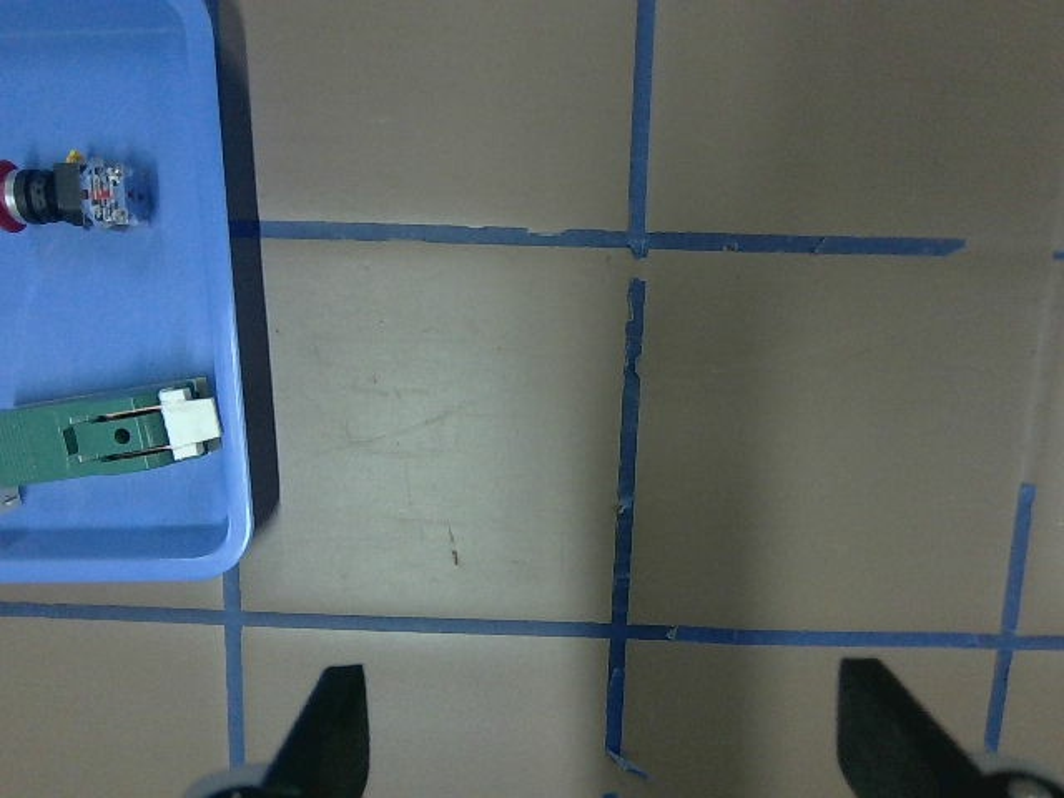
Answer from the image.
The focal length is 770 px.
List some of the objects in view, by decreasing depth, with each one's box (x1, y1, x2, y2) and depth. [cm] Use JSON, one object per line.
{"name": "blue plastic tray", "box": [0, 0, 253, 582], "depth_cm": 42.9}
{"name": "green plastic relay socket", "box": [0, 377, 221, 485], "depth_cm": 41.7}

